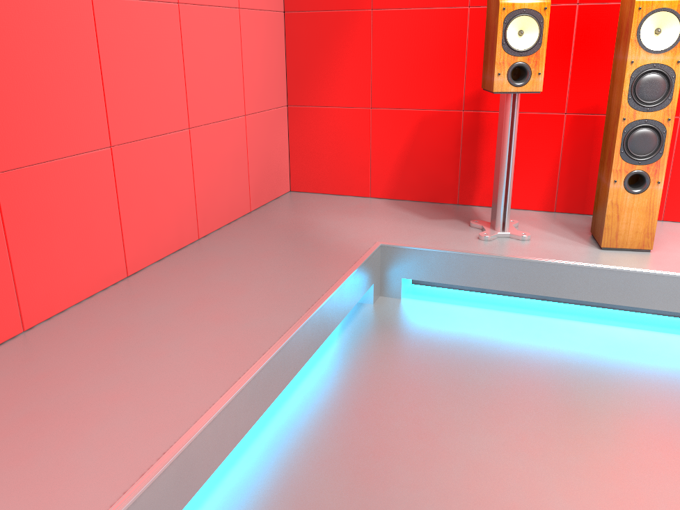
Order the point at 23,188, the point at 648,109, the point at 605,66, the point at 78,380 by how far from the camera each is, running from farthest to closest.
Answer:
the point at 605,66, the point at 648,109, the point at 23,188, the point at 78,380

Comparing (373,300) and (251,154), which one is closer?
(373,300)

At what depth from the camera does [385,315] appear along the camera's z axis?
103 inches

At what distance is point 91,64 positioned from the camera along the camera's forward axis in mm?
2069

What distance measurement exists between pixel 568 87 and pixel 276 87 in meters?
1.51

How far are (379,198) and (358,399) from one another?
170 cm

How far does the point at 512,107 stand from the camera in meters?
2.66

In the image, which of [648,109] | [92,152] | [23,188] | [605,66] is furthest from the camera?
[605,66]

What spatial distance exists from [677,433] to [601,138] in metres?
1.64

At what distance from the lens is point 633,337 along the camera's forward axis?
2.41 metres

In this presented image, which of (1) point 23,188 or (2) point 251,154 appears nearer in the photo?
(1) point 23,188

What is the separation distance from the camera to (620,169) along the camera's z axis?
2510mm

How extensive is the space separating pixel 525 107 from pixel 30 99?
225 cm

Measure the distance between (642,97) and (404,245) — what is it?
1099 millimetres

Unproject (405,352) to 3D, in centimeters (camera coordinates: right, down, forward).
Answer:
(24, 36, 231)

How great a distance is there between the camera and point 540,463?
170 centimetres

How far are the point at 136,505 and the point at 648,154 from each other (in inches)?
88.3

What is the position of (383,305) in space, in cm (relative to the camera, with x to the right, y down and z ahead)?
(19, 22, 272)

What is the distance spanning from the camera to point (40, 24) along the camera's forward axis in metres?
1.85

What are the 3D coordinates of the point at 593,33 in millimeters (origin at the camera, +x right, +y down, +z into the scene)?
(1180, -1034, 2884)

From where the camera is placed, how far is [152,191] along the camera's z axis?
2.45 m

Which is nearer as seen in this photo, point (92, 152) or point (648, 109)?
point (92, 152)

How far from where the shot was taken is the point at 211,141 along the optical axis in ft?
9.24
